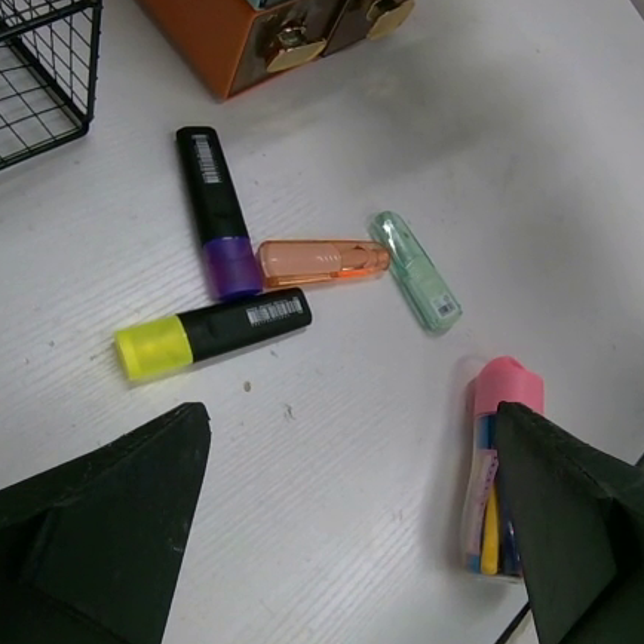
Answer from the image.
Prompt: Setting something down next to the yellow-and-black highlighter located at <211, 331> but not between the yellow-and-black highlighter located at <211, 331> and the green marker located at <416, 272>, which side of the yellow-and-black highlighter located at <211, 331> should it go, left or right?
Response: left

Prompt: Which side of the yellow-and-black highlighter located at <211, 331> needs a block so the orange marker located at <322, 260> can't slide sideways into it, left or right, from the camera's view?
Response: right

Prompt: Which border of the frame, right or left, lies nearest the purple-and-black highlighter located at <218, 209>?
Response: left

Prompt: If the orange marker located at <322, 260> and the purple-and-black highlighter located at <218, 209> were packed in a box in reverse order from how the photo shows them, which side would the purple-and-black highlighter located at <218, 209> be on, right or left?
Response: right

